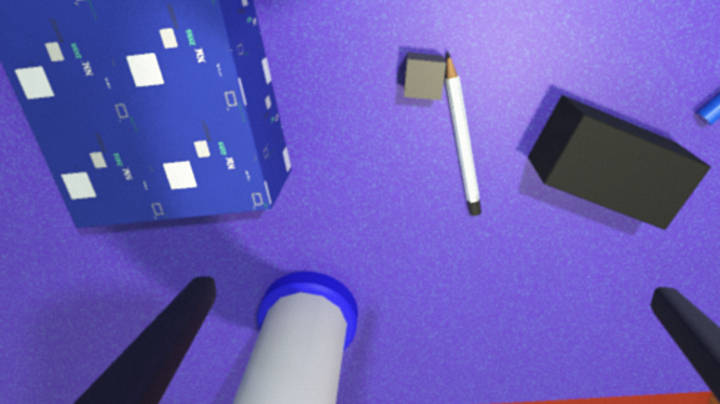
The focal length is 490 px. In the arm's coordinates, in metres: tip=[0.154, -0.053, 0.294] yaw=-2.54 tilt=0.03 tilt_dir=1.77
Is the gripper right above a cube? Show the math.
Cube: at (424, 76)
Going straight down, the gripper lands at: (414, 60)
Offset right in the image ≈ 0.008 m
Offset up in the image ≈ -0.011 m
Image right, in the arm's axes = (cos(yaw), sin(yaw)) = (cos(-2.54), sin(-2.54)) = (-0.824, -0.566)
Image up, in the arm's axes = (-sin(yaw), cos(yaw)) = (0.566, -0.824)
Move = offset right × image right + offset up × image up = 0.008 × (-0.824, -0.566) + (-0.011) × (0.566, -0.824) = (-0.013, 0.005) m
New position = tip + move = (0.154, -0.053) + (-0.013, 0.005) = (0.141, -0.048) m
Distance to move = √((-0.013)² + 0.005²) = 0.014 m
Lined up (within 0.02 m)? 0.014 < 0.02, so yes
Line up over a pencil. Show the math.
Pencil: at (462, 137)
Going straight down, the gripper lands at: (414, 60)
Offset right in the image ≈ 0.041 m
Offset up in the image ≈ -0.061 m
Image right, in the arm's axes = (cos(yaw), sin(yaw)) = (cos(-2.54), sin(-2.54)) = (-0.824, -0.566)
Image up, in the arm's axes = (-sin(yaw), cos(yaw)) = (0.566, -0.824)
Move = offset right × image right + offset up × image up = 0.041 × (-0.824, -0.566) + (-0.061) × (0.566, -0.824) = (-0.068, 0.027) m
New position = tip + move = (0.154, -0.053) + (-0.068, 0.027) = (0.086, -0.026) m
Distance to move = √((-0.068)² + 0.027²) = 0.073 m
Lined up to begin with (within 0.02 m)? 0.073 ≥ 0.02, so no
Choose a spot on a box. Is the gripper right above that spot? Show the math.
Box: at (615, 163)
Going straight down, the gripper lands at: (414, 60)
Offset right in the image ≈ 0.141 m
Offset up in the image ≈ -0.061 m
Image right, in the arm's axes = (cos(yaw), sin(yaw)) = (cos(-2.54), sin(-2.54)) = (-0.824, -0.566)
Image up, in the arm's axes = (-sin(yaw), cos(yaw)) = (0.566, -0.824)
Move = offset right × image right + offset up × image up = 0.141 × (-0.824, -0.566) + (-0.061) × (0.566, -0.824) = (-0.151, -0.030) m
New position = tip + move = (0.154, -0.053) + (-0.151, -0.030) = (0.003, -0.083) m
Distance to move = √((-0.151)² + (-0.030)²) = 0.154 m
Lined up (within 0.02 m)? 0.154 ≥ 0.02, so no
